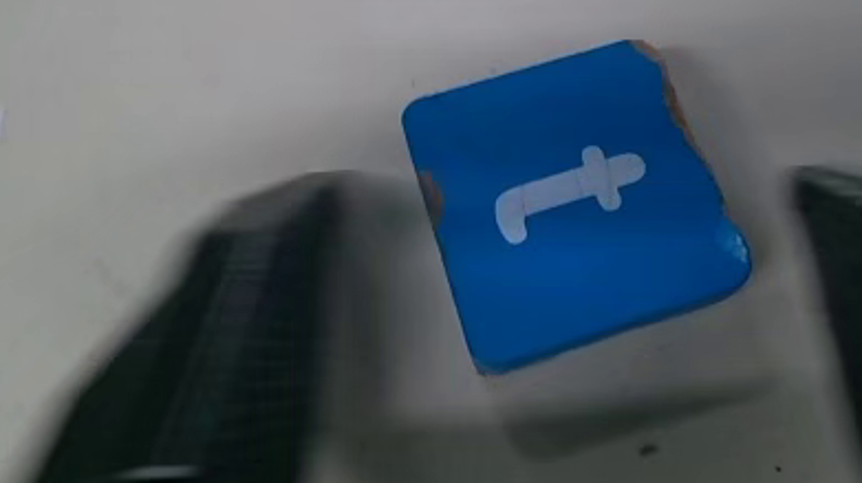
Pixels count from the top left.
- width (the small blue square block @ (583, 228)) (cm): 2.9
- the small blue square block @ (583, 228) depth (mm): 91
